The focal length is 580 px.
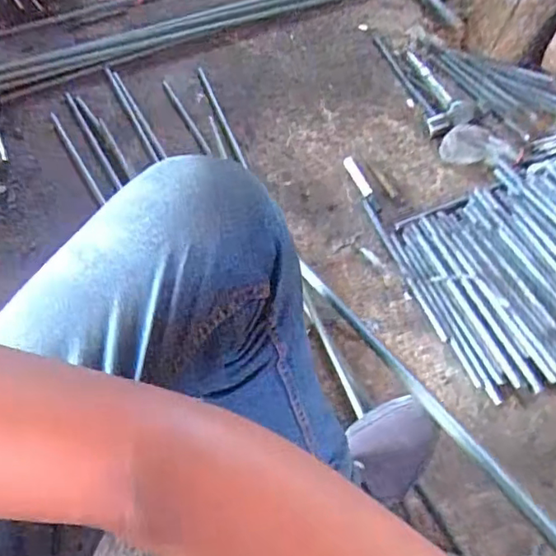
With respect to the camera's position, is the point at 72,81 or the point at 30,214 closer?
the point at 30,214

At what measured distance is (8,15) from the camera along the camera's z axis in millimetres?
1534

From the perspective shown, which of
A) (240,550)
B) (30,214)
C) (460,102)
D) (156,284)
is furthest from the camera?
(460,102)

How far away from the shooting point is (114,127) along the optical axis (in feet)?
4.394

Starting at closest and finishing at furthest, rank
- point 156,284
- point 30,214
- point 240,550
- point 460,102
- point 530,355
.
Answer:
point 240,550 < point 156,284 < point 530,355 < point 30,214 < point 460,102

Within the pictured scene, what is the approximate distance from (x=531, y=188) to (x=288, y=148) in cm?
45.8

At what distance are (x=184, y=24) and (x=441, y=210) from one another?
73.8 centimetres

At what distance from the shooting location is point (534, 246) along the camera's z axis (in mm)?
1022

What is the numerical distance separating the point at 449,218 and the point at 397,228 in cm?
9.8

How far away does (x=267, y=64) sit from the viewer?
127.9 centimetres

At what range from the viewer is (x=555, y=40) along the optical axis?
4.092ft

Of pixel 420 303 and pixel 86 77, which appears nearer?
pixel 420 303

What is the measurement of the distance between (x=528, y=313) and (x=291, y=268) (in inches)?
24.59

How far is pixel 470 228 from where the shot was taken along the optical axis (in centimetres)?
105.3

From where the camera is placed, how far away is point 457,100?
1.228 metres

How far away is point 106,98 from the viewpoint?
1307 mm

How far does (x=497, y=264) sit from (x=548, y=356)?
0.580 ft

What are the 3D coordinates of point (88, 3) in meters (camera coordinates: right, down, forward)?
(-0.447, -0.646, 1.374)

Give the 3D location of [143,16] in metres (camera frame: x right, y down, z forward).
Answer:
(-0.333, -0.646, 1.449)

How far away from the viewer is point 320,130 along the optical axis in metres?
1.213

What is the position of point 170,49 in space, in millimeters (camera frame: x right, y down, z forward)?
(-242, -509, 1308)

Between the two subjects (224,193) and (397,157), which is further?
(397,157)

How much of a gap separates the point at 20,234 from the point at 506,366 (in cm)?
86.5
